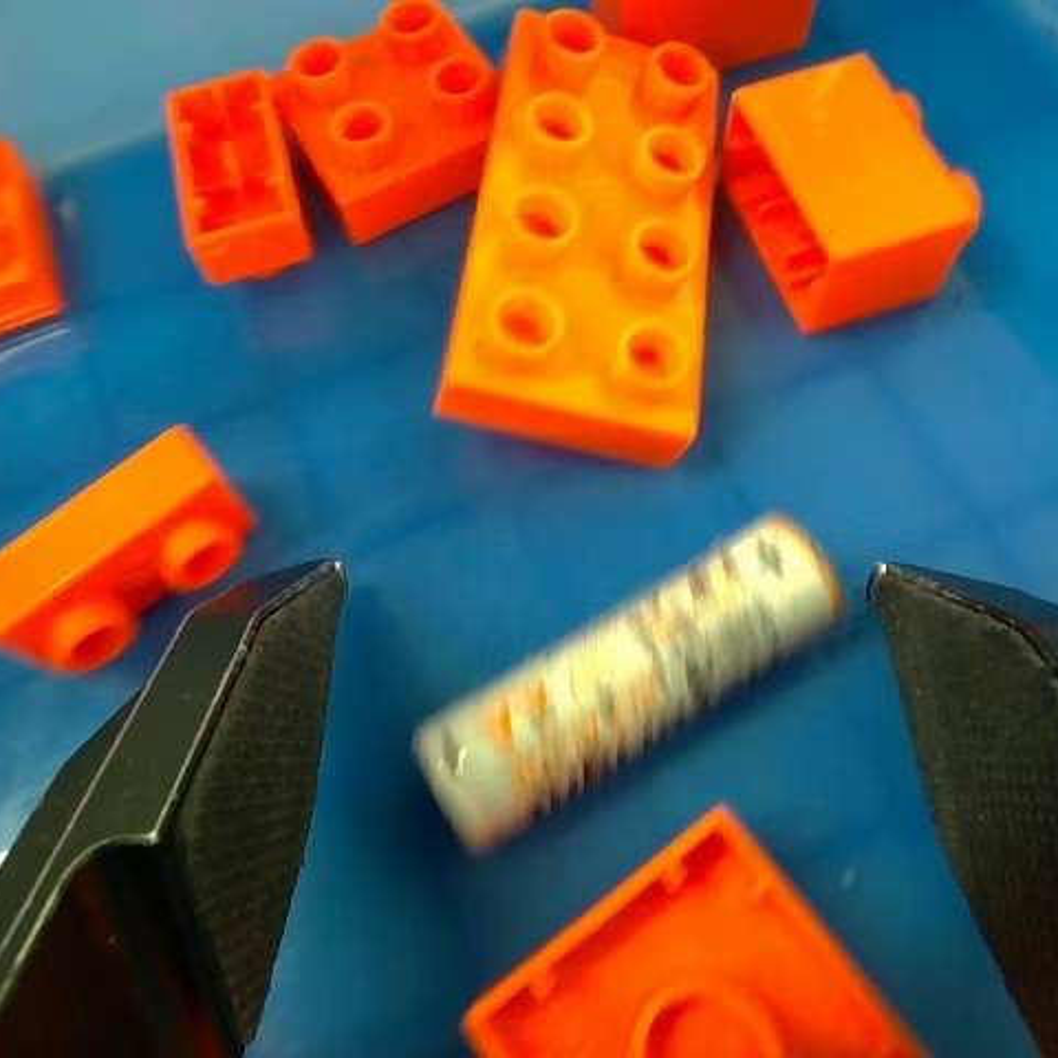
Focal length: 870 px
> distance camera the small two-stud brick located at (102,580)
Relative to the camera, the small two-stud brick located at (102,580) sits at a depth of 10.3 cm.
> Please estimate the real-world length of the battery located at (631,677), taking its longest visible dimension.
At full length, the battery located at (631,677) measures close to 5.1 cm.
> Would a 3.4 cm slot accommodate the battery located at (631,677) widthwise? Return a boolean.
true
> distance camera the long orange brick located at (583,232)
In camera coordinates, the long orange brick located at (583,232) has a depth of 11.4 cm.
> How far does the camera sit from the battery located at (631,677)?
The camera sees the battery located at (631,677) at a depth of 9.4 cm.
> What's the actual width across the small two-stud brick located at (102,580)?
The span of the small two-stud brick located at (102,580) from edge to edge is 1.7 cm.
